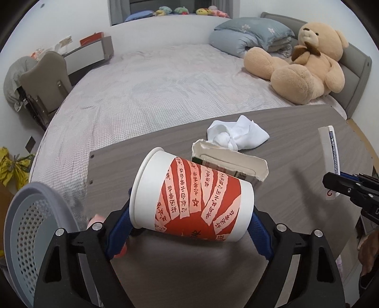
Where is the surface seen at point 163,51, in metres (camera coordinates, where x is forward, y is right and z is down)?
(1.016, -0.233, -0.949)

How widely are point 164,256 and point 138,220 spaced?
0.217 feet

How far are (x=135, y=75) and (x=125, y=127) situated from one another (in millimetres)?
448

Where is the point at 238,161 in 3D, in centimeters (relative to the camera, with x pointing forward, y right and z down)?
(14.4, 5.0, 0.3)

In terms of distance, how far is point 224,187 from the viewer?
9.5 cm

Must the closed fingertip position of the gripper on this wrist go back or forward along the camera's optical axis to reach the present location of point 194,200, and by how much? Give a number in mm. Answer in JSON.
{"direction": "back", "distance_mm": 43}

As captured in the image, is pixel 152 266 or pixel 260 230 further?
pixel 152 266

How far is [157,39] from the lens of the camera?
1.12 metres

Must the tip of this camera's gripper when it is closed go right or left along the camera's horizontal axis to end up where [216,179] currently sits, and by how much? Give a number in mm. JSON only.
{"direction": "right", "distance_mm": 18}

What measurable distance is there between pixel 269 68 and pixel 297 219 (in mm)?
744

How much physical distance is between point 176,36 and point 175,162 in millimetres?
1697

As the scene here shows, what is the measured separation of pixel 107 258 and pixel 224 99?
0.52m

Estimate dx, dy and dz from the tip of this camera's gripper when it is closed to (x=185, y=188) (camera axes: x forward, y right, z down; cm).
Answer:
(-4.1, -0.2, -1.6)

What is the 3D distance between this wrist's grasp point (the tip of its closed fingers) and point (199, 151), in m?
0.05

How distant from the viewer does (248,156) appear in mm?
145

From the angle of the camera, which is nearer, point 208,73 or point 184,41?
point 208,73

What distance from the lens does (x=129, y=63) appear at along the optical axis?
82.8cm

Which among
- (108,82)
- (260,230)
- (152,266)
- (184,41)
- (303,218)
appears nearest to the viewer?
(260,230)

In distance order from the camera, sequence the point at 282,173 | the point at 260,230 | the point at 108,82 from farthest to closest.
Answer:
the point at 108,82, the point at 282,173, the point at 260,230

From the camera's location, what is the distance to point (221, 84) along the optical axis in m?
0.55

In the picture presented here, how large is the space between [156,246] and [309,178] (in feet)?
0.77

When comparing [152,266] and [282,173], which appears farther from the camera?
[282,173]

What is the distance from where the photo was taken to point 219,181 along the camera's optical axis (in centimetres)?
9.8

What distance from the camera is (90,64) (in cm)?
80.7

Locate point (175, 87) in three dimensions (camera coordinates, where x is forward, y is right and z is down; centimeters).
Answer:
(51.7, -5.5, -27.5)

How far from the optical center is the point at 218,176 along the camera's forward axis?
10.2cm

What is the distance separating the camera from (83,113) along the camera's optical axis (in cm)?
44.1
